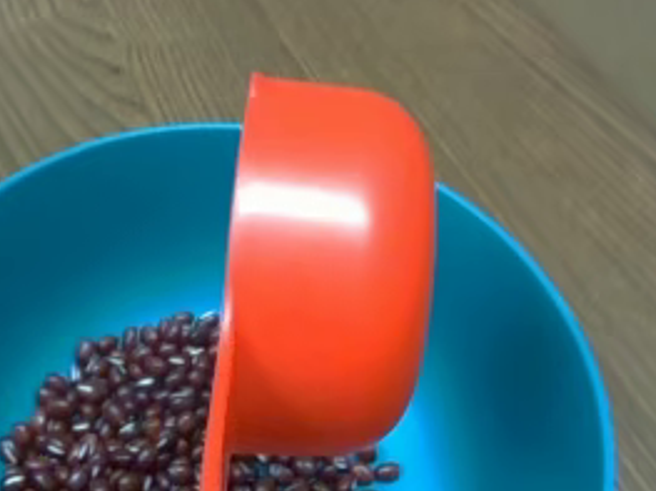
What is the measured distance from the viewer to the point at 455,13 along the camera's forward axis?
49.7 cm

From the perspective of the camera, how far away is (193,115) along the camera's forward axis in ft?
1.30

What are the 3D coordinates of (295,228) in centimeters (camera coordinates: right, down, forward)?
(-0.4, -0.2, 10.6)

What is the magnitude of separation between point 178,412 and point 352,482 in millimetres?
54

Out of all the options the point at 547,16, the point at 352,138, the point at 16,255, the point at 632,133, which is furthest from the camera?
the point at 547,16

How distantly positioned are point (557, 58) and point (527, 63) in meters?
0.02

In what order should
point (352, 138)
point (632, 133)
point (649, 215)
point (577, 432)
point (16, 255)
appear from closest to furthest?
point (352, 138), point (577, 432), point (16, 255), point (649, 215), point (632, 133)

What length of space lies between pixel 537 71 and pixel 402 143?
14.86 inches

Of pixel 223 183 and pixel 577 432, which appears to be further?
pixel 223 183

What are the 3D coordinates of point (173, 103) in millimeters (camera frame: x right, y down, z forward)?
(-77, -70, 399)

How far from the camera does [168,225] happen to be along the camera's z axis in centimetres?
24.3

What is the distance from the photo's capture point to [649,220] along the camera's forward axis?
1.304 ft

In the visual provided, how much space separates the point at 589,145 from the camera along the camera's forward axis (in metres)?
0.43

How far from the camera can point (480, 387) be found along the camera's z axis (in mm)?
225

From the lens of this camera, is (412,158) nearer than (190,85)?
Yes

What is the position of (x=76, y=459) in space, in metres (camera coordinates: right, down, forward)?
(-0.069, 0.059, 0.212)

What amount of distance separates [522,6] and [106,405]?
38.5cm

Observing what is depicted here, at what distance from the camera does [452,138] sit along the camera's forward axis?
0.42 metres

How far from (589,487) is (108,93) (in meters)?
0.30

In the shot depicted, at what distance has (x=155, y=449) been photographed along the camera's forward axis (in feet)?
0.72

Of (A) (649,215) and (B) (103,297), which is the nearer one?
(B) (103,297)

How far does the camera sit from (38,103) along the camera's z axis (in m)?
0.38

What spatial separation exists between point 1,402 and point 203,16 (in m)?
0.29
